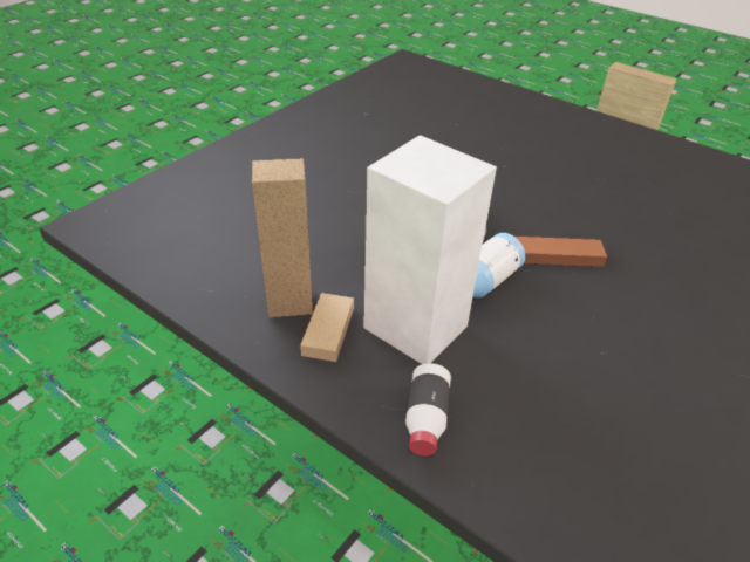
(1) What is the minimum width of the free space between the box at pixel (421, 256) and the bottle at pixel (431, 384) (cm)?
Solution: 3.3 cm.
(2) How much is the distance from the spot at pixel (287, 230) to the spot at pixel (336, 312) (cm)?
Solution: 14.3 cm.
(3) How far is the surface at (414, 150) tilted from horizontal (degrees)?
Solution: 0°.
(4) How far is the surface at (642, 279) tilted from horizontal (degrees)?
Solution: 0°.
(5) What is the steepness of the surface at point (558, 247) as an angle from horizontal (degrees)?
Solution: 0°.
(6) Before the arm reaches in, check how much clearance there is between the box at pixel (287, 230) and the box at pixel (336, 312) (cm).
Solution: 0.7 cm.
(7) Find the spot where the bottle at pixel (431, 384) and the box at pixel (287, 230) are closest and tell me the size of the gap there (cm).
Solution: 18.3 cm.
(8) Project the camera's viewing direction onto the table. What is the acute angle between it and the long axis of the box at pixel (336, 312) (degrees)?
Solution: 10°.
